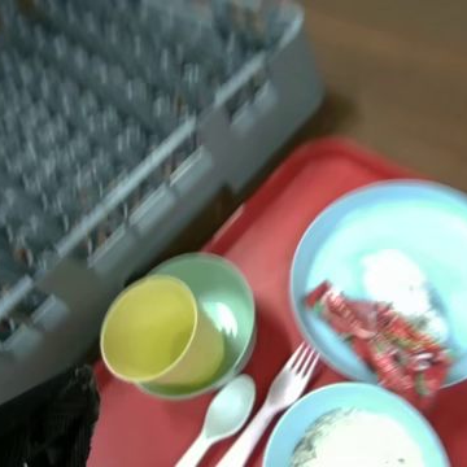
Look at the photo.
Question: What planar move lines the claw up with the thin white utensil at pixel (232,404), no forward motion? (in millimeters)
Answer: 47 to the left, then 195 down

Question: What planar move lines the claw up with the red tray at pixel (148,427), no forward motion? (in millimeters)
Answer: 121 to the left, then 226 down

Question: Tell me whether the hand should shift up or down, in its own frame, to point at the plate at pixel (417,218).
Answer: down

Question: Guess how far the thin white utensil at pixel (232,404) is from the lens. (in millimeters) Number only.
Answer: 338

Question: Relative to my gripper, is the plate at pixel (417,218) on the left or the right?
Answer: right

